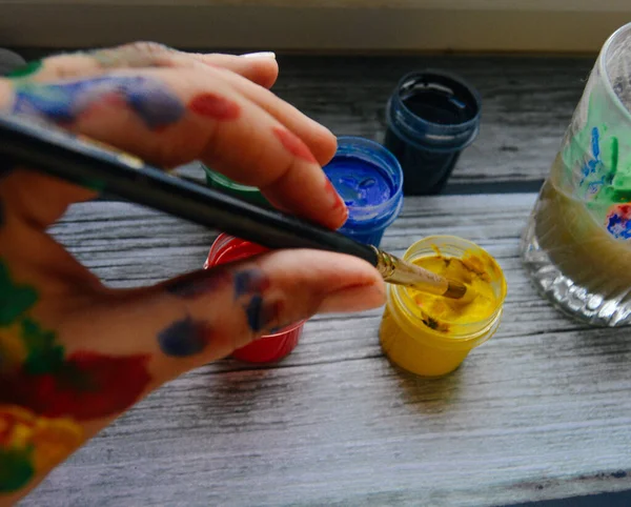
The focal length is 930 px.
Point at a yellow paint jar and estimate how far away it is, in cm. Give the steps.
Pixel: (440, 317)
Endpoints: (405, 368), (481, 248)
Apparent size = sqrt((481 - 405)^2 + (368 - 248)^2) = 142 px
Physical size: about 4.3 cm
Depth = focal length * physical size / apparent size = 930 * 4.3 / 142 = 28.2 cm
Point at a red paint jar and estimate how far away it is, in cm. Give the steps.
Pixel: (267, 341)
Endpoints: (223, 235), (278, 360)
Apparent size = sqrt((278 - 223)^2 + (360 - 235)^2) = 137 px
Physical size: about 4.1 cm
Depth = focal length * physical size / apparent size = 930 * 4.1 / 137 = 27.8 cm
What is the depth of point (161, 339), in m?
0.21
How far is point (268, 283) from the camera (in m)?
0.22
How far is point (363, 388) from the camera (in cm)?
28.5
